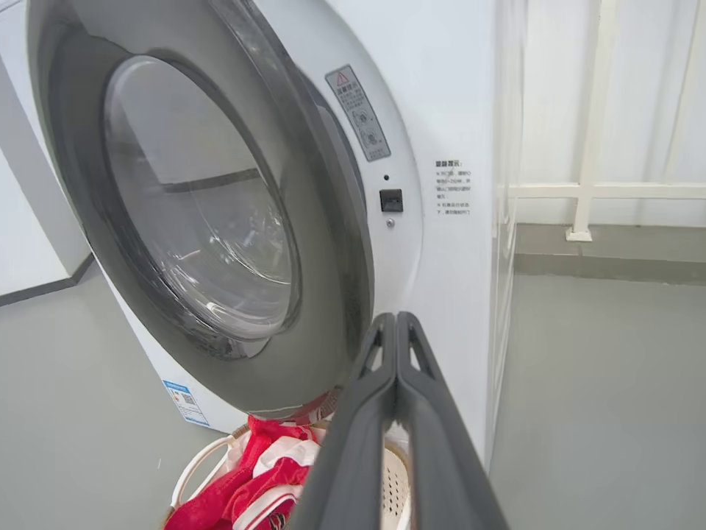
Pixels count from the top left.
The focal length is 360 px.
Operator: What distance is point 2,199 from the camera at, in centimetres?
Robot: Around 161.7cm.
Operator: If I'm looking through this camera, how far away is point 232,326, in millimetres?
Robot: Around 505mm.
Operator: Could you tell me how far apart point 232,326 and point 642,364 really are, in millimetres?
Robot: Around 861mm.
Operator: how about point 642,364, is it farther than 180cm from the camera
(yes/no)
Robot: No.
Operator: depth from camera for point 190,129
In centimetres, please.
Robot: Around 43.2cm.
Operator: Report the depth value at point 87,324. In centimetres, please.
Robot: Around 136.9cm.
